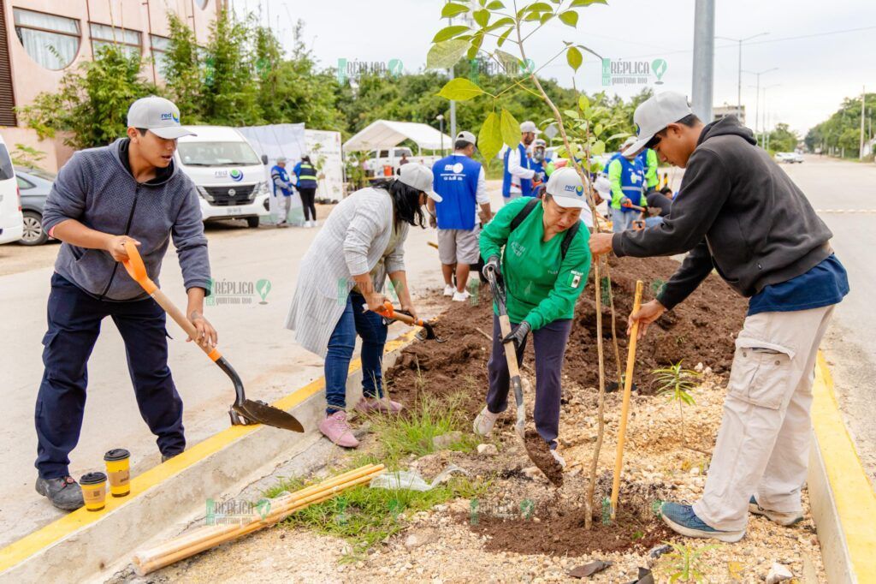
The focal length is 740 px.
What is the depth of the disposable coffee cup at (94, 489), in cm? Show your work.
Edge pixels: (93, 471), (93, 511)
Actual size ≈ 17.1 cm
Apparent size = 511 − 471 = 40 px
Depth = focal length × actual size / apparent size = 740 × 17.1 / 40 = 316.4 cm
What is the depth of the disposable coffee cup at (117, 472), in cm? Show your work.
Edge pixels: (116, 448), (117, 497)
Actual size ≈ 21.9 cm
Apparent size = √((117 − 116)² + (497 − 448)²) = 49 px
Depth = focal length × actual size / apparent size = 740 × 21.9 / 49 = 330.7 cm
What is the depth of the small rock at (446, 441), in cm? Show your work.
Edge pixels: (433, 445), (463, 434)
Actual size ≈ 18.9 cm
Apparent size = √((463 − 433)² + (445 − 434)²) = 32 px
Depth = focal length × actual size / apparent size = 740 × 18.9 / 32 = 437.1 cm
